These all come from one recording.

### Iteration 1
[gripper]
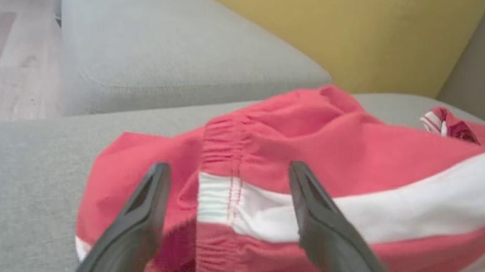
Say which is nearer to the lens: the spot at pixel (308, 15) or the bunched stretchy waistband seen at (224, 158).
bunched stretchy waistband seen at (224, 158)
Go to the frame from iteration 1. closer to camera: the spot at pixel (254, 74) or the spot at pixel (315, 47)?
spot at pixel (254, 74)

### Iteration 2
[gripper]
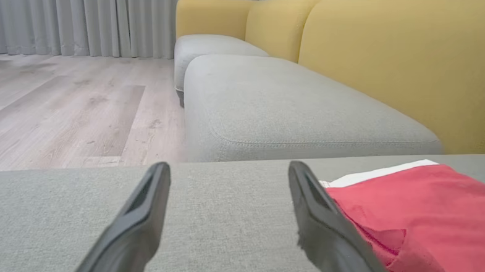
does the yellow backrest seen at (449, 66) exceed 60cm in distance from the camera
yes
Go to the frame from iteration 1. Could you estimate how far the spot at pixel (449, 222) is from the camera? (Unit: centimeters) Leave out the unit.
9.4
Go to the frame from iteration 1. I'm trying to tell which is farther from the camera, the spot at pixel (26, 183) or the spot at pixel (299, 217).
spot at pixel (26, 183)
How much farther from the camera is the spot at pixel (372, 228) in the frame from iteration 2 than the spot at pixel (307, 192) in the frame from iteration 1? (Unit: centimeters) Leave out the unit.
13.5
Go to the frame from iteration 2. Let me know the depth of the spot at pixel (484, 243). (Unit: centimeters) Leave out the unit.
20.6
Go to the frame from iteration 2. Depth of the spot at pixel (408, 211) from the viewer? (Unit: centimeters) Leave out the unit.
24.4
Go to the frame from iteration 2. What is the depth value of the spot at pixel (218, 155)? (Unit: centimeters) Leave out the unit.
59.8
